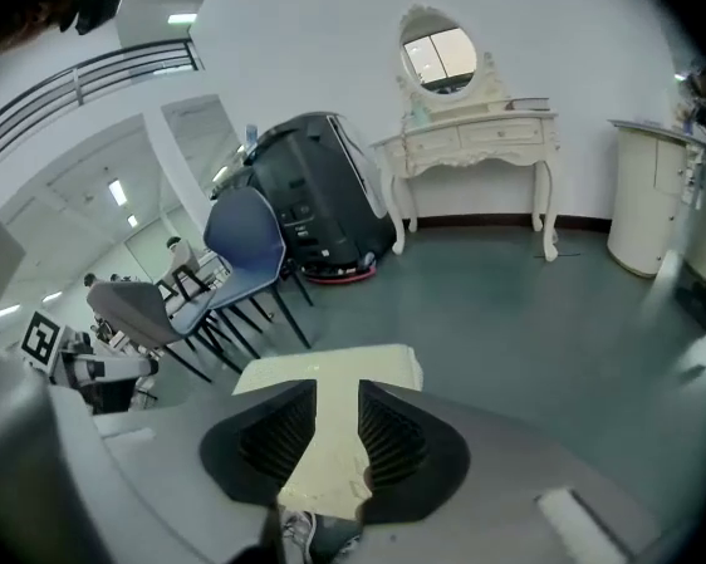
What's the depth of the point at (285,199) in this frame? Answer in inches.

42.1 in

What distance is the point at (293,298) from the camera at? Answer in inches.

52.8 in

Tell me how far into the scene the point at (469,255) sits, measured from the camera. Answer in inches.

41.9 in

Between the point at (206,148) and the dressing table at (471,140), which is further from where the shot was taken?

the point at (206,148)

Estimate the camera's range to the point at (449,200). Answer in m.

1.299 m

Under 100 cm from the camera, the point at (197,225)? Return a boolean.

false

